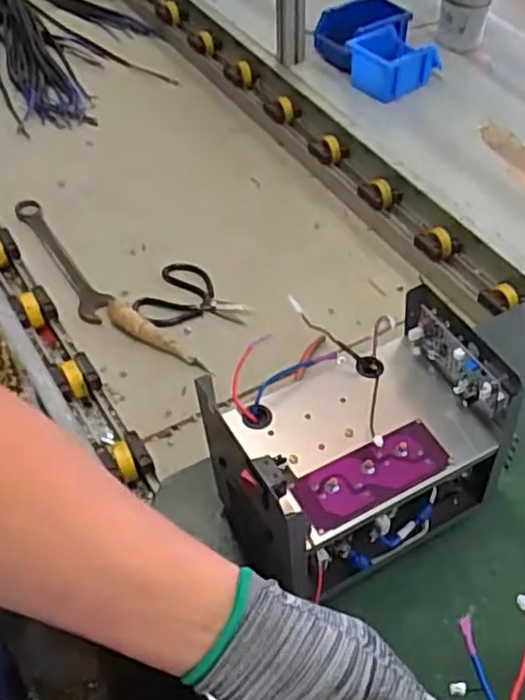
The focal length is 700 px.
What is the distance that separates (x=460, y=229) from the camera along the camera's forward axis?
1052 mm

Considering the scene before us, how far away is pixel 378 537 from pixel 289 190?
0.77 metres

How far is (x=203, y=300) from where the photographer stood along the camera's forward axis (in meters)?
1.04

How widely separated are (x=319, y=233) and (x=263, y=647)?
894 mm

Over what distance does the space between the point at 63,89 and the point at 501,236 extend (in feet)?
2.95

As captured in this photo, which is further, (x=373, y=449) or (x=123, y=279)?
(x=123, y=279)

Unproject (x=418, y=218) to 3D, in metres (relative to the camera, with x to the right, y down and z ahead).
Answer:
(0.248, -0.200, 1.106)

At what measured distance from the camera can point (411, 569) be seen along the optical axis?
636 mm

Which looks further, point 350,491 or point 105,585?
point 350,491

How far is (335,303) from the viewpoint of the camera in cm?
102.6

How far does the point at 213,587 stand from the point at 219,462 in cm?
23.3

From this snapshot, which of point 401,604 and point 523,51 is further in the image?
point 523,51

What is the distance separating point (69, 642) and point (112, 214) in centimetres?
75.1

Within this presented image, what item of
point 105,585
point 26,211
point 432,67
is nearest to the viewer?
point 105,585

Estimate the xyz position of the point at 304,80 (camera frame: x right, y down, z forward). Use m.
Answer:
(0.086, -0.481, 1.352)

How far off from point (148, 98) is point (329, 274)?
617 mm

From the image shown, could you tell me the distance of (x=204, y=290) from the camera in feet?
3.48

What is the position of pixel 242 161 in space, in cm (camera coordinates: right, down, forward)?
(-2.6, -32.6, 131.4)

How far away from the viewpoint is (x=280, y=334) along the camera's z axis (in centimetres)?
99.1

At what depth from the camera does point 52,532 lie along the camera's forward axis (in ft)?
1.19

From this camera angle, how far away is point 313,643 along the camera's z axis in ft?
1.18

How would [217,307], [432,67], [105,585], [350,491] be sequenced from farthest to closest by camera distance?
[432,67] → [217,307] → [350,491] → [105,585]

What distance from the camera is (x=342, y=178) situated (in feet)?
4.02
